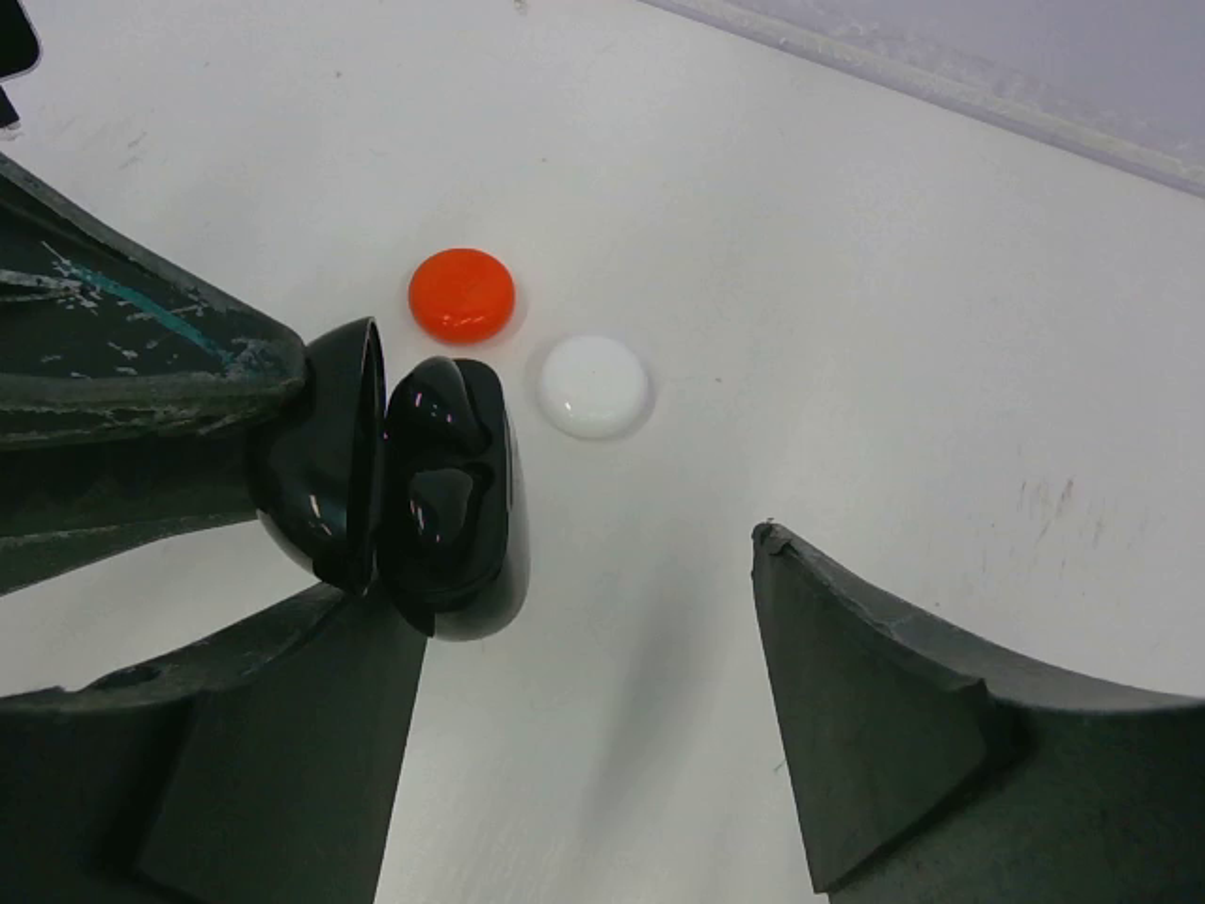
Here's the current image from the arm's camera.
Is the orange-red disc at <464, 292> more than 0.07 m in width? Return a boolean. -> false
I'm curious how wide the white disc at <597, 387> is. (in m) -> around 0.051 m
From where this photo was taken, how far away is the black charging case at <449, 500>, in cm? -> around 10.6 cm
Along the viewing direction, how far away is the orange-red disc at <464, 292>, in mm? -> around 336 mm
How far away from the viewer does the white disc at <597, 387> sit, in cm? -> around 32.3 cm
